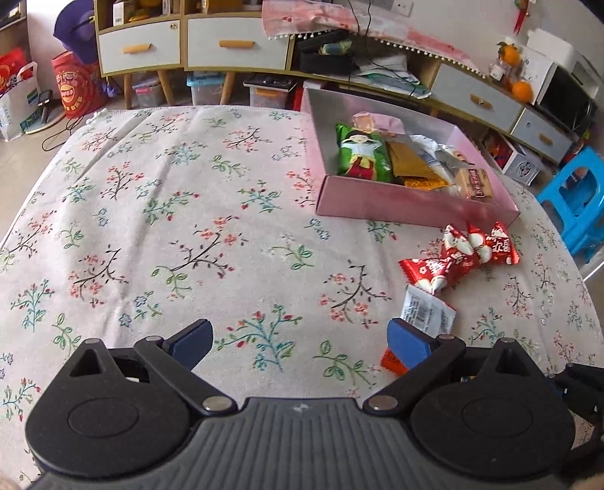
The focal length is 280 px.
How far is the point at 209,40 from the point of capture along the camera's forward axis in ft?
2.326

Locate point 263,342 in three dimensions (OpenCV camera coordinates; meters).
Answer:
(-0.023, 0.055, 0.173)

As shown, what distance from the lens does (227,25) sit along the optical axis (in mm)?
671

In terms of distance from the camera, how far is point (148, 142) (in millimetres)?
277

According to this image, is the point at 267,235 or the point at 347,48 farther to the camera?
the point at 347,48

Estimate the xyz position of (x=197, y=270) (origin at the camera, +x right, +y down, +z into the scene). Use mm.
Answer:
(-74, 10, 195)

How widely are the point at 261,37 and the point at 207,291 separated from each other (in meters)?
0.921

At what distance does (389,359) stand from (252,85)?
1010 mm

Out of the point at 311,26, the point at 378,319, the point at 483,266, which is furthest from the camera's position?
the point at 311,26

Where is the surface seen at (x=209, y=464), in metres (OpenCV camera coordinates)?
(-0.017, 0.039, 0.040)

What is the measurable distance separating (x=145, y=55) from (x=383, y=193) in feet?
3.447

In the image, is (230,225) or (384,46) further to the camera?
(384,46)

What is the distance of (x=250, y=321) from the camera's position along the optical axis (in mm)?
180

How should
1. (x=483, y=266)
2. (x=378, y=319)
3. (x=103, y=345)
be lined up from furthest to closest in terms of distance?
(x=483, y=266)
(x=378, y=319)
(x=103, y=345)

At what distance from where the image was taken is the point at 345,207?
238 mm

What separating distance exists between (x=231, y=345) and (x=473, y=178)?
0.276 metres

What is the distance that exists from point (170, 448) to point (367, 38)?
1.133 meters

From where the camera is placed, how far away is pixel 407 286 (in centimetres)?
20.7

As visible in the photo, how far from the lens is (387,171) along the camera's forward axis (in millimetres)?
233

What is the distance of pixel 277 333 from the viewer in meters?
0.178

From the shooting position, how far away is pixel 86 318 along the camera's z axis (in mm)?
155

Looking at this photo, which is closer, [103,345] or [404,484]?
[404,484]

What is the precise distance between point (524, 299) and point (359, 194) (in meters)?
0.220
